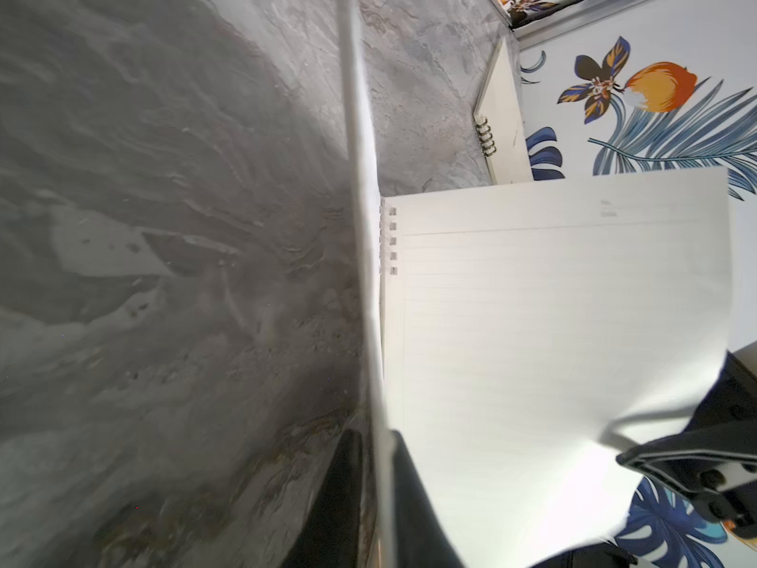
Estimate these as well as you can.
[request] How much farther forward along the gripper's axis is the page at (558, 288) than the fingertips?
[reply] I'd say 7.2 cm.
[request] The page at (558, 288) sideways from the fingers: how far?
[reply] That's 9.0 cm right.
